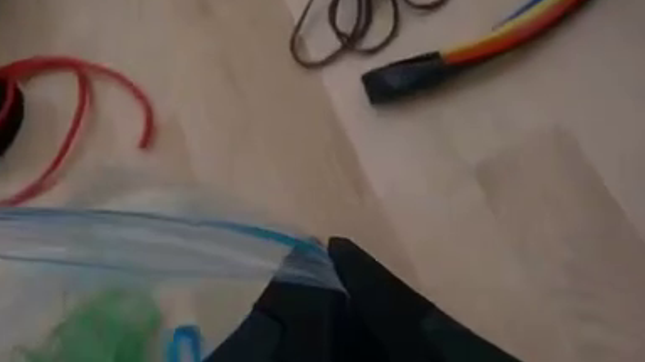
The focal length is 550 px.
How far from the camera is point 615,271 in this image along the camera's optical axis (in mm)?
220

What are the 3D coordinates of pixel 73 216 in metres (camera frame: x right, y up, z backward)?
(-0.152, -0.021, -0.322)

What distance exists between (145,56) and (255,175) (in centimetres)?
12.2

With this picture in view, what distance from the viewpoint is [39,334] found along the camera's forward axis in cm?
30.1

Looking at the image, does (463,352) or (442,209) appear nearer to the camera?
(463,352)

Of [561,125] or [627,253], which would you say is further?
[561,125]

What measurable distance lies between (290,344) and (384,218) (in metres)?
0.195

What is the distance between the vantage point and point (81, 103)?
34.3 centimetres

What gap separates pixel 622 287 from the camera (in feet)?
0.716

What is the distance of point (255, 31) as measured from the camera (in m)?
0.317

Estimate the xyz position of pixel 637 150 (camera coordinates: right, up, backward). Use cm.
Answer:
(12.8, 1.3, -23.1)

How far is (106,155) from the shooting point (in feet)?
1.071

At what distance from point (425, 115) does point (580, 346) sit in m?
0.118

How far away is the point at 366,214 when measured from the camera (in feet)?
0.855

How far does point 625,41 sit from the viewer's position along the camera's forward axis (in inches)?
9.66

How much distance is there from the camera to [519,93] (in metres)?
0.254

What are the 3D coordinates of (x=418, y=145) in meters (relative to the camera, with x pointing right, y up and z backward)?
(0.045, 0.017, -0.262)

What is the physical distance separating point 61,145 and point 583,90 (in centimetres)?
30.0

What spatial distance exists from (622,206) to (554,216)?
2.5cm

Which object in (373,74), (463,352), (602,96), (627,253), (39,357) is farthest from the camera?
(39,357)

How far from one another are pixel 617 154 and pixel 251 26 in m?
0.201

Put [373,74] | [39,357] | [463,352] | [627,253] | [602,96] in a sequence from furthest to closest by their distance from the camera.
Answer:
[39,357] → [373,74] → [602,96] → [627,253] → [463,352]

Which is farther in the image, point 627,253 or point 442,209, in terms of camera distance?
point 442,209
